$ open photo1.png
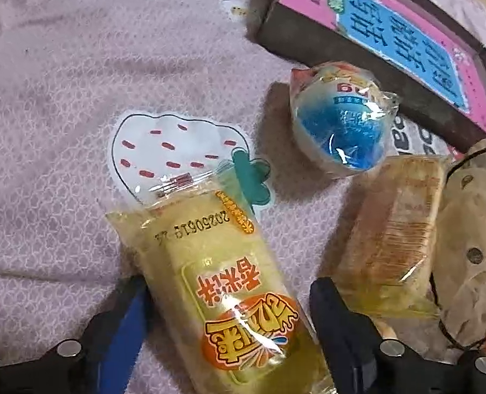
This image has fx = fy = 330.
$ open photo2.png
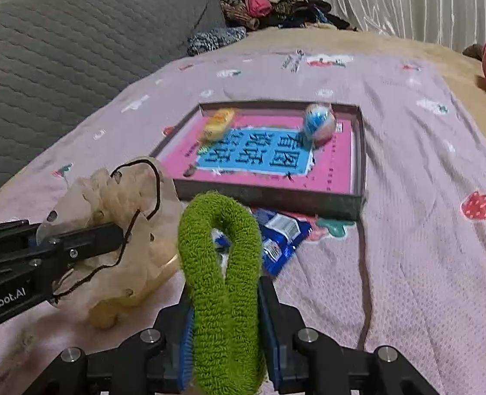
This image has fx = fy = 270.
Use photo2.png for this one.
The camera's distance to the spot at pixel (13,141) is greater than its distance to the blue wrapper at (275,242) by 0.29 metres.
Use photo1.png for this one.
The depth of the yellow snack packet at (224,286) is 0.10 metres.
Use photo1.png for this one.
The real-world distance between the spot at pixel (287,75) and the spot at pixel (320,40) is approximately 0.04 metres.
